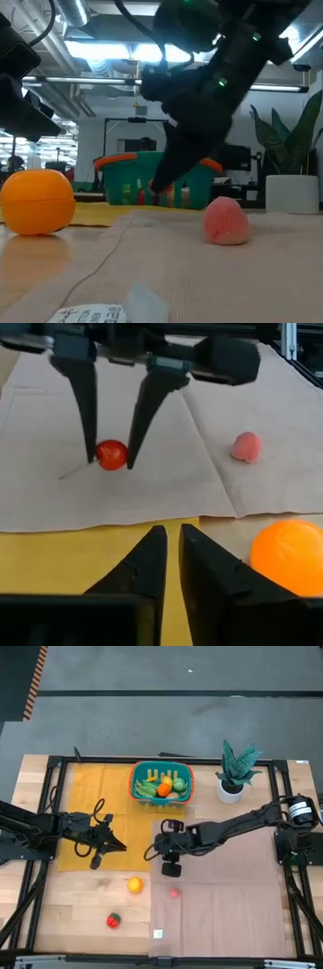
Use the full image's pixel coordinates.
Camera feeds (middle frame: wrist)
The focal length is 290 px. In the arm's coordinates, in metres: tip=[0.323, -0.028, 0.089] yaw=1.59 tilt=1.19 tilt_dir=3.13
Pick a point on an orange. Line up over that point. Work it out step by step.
Orange: pixel (295, 557)
Going straight down, the gripper lands at: (150, 637)
Gap right in the image ≈ 0.086 m
Gap up in the image ≈ 0.034 m
Image right, in the arm's axes = (cos(yaw), sin(yaw)) = (cos(1.59), sin(1.59)) = (-0.019, 1.000)
Image up, in the arm's axes = (-sin(yaw), cos(yaw)) = (-1.000, -0.019)
Move = gap right × image right + gap up × image up = 0.086 × (-0.019, 1.000) + 0.034 × (-1.000, -0.019) = (-0.036, 0.085) m
New position = tip + move = (0.323, -0.028) + (-0.036, 0.085) = (0.287, 0.057) m
Distance to move = √((-0.036)² + 0.085²) = 0.092 m
Lined up before the move (within 0.02 m)? 0.092 ≥ 0.02, so no
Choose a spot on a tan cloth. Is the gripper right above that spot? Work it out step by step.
Tan cloth: pixel (153, 476)
Going straight down, the gripper lands at: (150, 637)
Gap right in the image ≈ 0.003 m
Gap up in the image ≈ 0.143 m
Image right, in the arm's axes = (cos(yaw), sin(yaw)) = (cos(1.59), sin(1.59)) = (-0.019, 1.000)
Image up, in the arm's axes = (-sin(yaw), cos(yaw)) = (-1.000, -0.019)
Move = gap right × image right + gap up × image up = 0.003 × (-0.019, 1.000) + 0.143 × (-1.000, -0.019) = (-0.143, 0.000) m
New position = tip + move = (0.323, -0.028) + (-0.143, 0.000) = (0.180, -0.028) m
Distance to move = √((-0.143)² + 0.000²) = 0.143 m
Lined up (within 0.02 m)? 0.143 ≥ 0.02, so no
